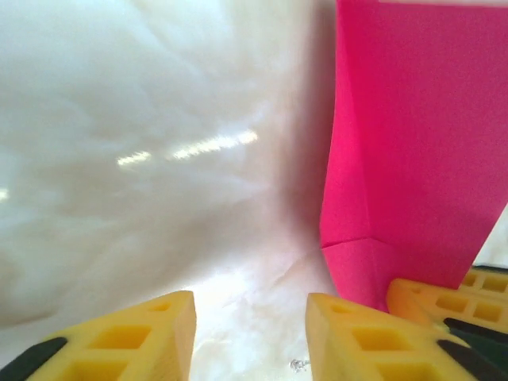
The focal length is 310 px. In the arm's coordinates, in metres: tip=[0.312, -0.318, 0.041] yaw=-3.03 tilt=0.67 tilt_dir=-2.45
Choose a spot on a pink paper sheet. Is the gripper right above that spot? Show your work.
Pink paper sheet: pixel (415, 200)
Spot straight below the gripper: (212, 279)
Error right in the image: about 0.068 m
Error up in the image: about 0.029 m
Image right, in the arm's axes = (cos(yaw), sin(yaw)) = (cos(-3.03), sin(-3.03)) = (-0.994, -0.111)
Image up, in the arm's axes = (-sin(yaw), cos(yaw)) = (0.111, -0.994)
Move = error right * image right + error up * image up = 0.068 * (-0.994, -0.111) + 0.029 * (0.111, -0.994) = (-0.064, -0.036) m
Target = tip + move = (0.312, -0.318) + (-0.064, -0.036) = (0.248, -0.354) m
Distance to move = sqrt((-0.064)^2 + (-0.036)^2) = 0.073 m
Lined up (within 0.02 m)? 0.073 >= 0.02, so no
